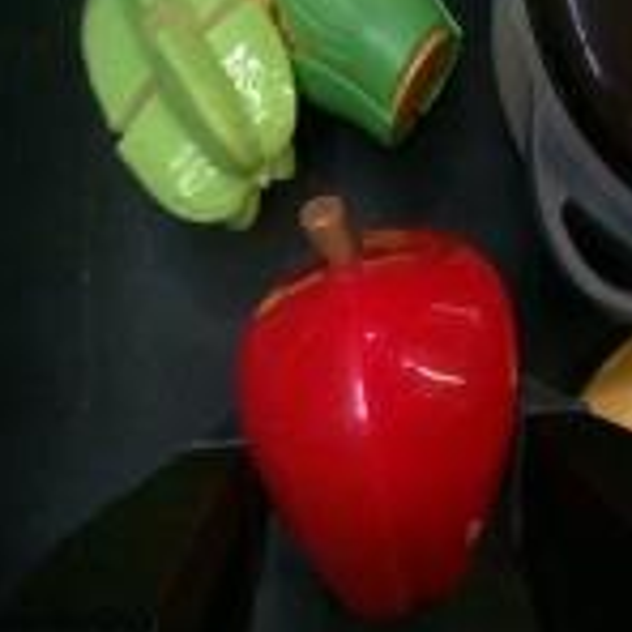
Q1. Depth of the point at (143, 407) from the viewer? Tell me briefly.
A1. Roughly 21.4 cm.

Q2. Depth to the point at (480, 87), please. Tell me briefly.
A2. I'd estimate 21.3 cm.

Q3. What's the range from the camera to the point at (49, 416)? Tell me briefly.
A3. It's 21.5 cm away.

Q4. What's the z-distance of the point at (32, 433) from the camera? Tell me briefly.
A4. About 21.5 cm.

